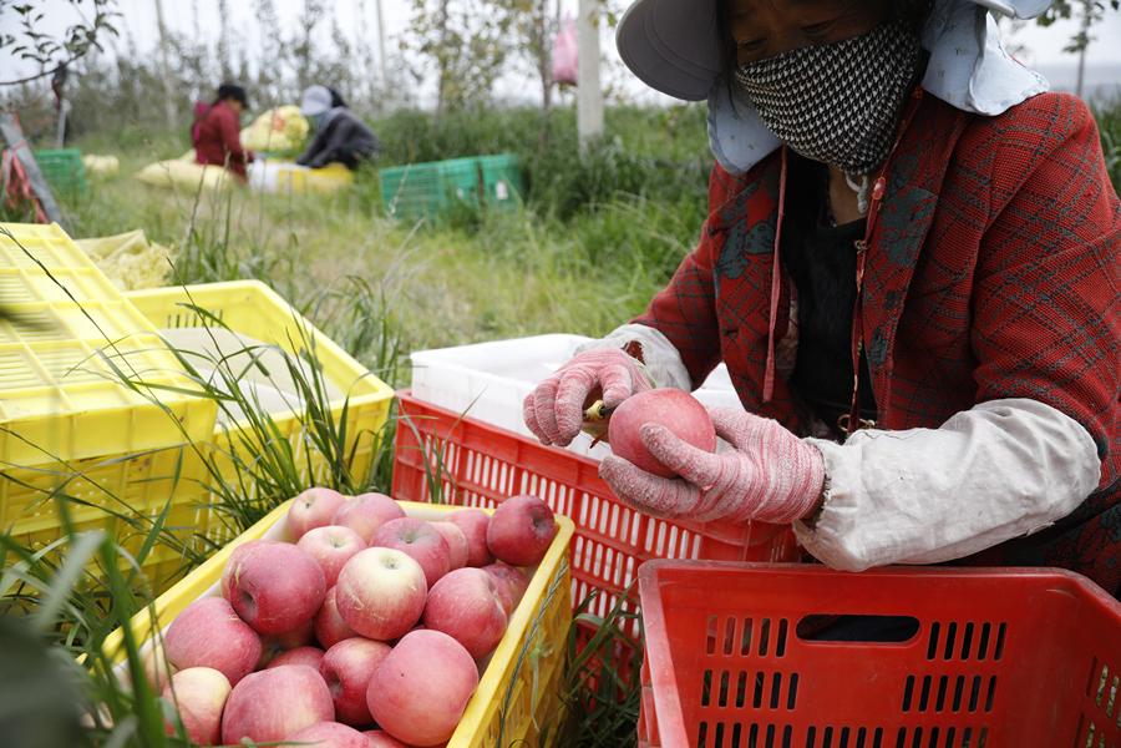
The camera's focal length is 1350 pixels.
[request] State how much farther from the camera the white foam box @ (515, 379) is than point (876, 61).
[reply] 0.26 m
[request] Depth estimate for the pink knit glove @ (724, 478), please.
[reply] 1.06 m
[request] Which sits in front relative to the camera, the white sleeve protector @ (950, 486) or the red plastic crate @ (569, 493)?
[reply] the white sleeve protector
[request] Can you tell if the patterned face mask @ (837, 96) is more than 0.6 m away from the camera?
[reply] yes
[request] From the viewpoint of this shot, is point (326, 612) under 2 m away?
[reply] yes
